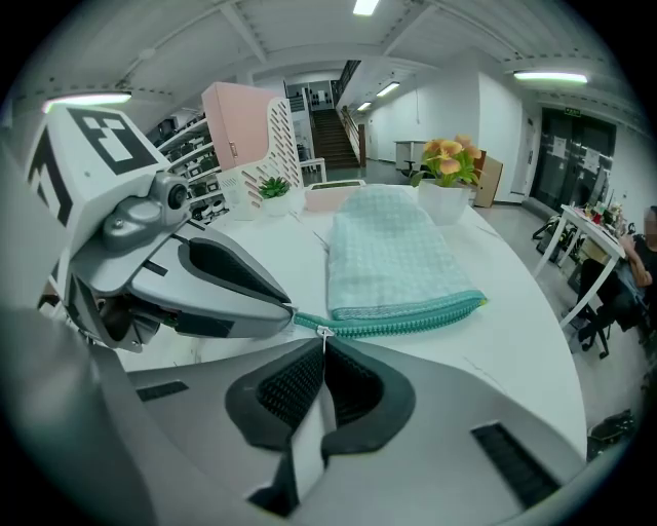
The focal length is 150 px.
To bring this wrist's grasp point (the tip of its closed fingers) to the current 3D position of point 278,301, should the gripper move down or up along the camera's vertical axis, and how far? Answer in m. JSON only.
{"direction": "up", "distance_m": 0.023}

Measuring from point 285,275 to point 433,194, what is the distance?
0.24 metres

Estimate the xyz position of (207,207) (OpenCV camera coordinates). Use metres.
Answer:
(-2.346, -1.078, 2.562)

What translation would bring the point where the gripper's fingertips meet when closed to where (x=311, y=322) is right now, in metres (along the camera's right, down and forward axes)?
(-0.005, -0.004, 0.013)

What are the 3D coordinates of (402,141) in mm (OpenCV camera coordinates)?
(1847, -2878, 2952)

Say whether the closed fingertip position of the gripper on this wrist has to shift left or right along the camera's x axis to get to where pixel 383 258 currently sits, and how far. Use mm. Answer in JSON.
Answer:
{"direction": "right", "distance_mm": 62}

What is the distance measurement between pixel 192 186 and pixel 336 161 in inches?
147.97

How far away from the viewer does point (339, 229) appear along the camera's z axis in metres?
0.18

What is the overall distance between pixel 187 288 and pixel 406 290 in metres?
0.15

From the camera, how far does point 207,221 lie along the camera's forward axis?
261.2 cm

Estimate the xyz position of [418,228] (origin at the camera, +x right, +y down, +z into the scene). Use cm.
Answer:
(10.8, -3.8, 16.4)

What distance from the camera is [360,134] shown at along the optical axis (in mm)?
3697

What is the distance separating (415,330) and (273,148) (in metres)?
0.48

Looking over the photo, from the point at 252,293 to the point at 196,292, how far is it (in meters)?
0.04

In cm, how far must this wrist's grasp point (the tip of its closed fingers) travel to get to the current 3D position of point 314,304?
3.8

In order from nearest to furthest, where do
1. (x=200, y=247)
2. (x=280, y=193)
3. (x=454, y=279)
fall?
1. (x=200, y=247)
2. (x=454, y=279)
3. (x=280, y=193)

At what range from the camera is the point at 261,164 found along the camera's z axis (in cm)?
33.2

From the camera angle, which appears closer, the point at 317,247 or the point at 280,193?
the point at 317,247

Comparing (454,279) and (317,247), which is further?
(317,247)

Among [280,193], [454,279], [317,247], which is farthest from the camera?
[280,193]

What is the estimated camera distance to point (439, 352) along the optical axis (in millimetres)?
90

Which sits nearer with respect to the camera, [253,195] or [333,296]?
[333,296]

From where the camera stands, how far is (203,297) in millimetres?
67

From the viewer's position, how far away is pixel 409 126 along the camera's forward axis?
2.83 metres

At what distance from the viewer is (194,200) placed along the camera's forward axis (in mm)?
2369

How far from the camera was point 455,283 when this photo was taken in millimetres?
114

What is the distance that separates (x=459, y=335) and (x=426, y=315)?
3.9 centimetres
